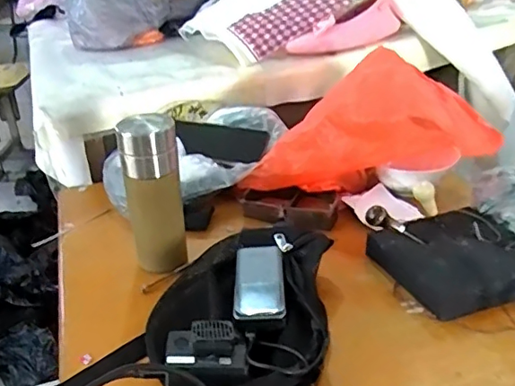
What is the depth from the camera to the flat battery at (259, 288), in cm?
59.7
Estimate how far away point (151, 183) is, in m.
0.64
